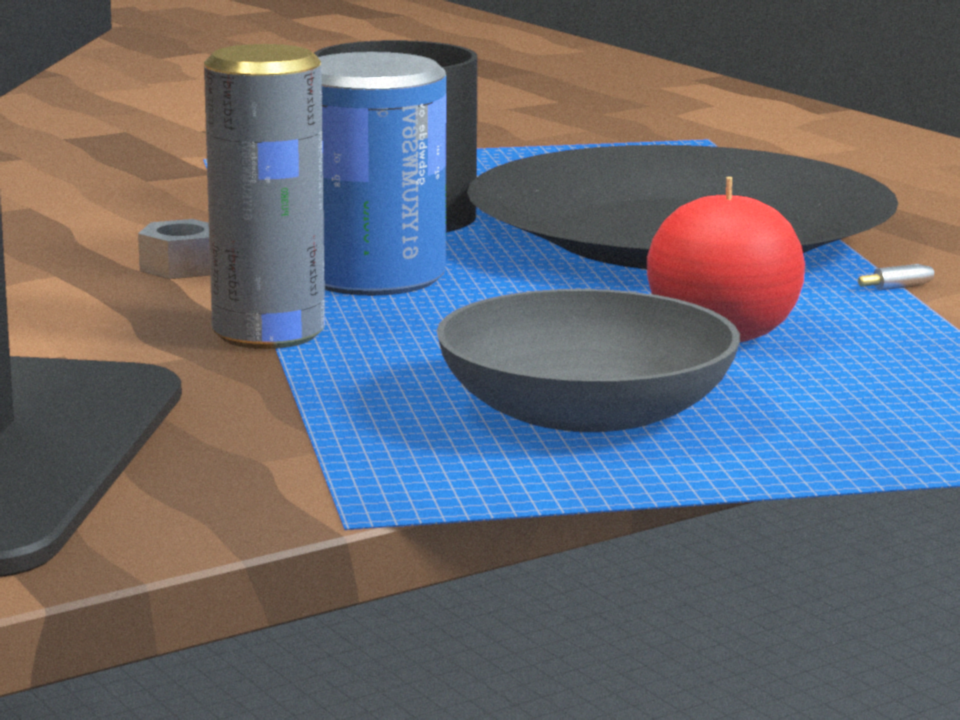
How far away from the viewer does the plug @ <898, 277> sit? Don't use digits. One hundred sixteen centimetres.
How far away from the viewer does the can @ <383, 172> sit? Don't use digits. One hundred thirteen centimetres.
How far away from the viewer does the nut @ <175, 249> sit? Don't use digits. One hundred seventeen centimetres.
How far away from the viewer does point <822, 667> sit? Don't use digits. Two hundred fifty-six centimetres.
How far away from the viewer does point <168, 378> sit? Don't use digits. One hundred centimetres.
How far away from the viewer does point <749, 169> sit? Don't use digits. One hundred thirty-four centimetres.
